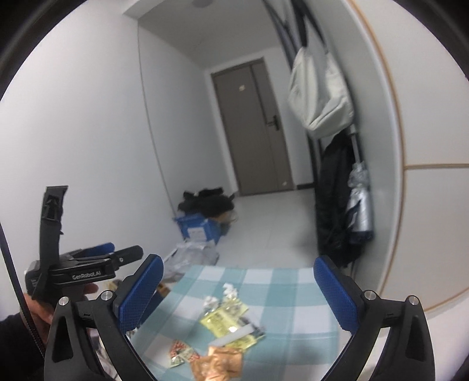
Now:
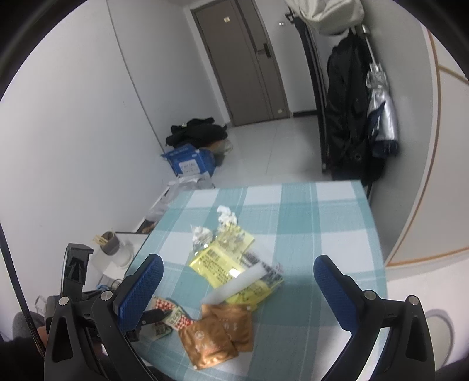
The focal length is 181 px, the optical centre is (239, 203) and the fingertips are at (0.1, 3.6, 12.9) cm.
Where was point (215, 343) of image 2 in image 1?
[215, 371]
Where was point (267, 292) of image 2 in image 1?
[253, 342]
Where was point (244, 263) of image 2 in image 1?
[240, 323]
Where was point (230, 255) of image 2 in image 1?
[230, 317]
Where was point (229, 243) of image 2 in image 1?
[230, 310]
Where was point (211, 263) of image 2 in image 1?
[216, 322]
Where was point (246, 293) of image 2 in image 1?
[239, 342]
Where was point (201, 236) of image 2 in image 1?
[211, 303]
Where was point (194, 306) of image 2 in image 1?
[203, 348]
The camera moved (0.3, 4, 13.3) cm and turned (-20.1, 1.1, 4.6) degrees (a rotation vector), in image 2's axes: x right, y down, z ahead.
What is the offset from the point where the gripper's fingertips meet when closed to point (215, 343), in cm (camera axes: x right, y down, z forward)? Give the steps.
In image 1: (215, 371)
Lens distortion: too large to triangulate
Depth ≈ 16.3 cm
Right of the camera ≈ -2.8 cm
Down from the camera ≈ 16.4 cm
From the fingertips = (right, down, depth) − fingertips = (-2.8, 16.4, 16.3) − (0.1, 3.6, 12.9) = (-2.9, 12.8, 3.4) cm
Between the fingers? no
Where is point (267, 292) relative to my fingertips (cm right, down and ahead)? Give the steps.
In image 1: (253, 342)
Lens distortion: too large to triangulate
Depth ≈ 19.9 cm
Right of the camera ≈ 3.4 cm
Down from the camera ≈ 10.9 cm
From the fingertips = (right, down, depth) − fingertips = (3.4, 10.9, 19.9) − (0.1, 3.6, 12.9) = (3.3, 7.3, 7.0) cm
Between the fingers? no
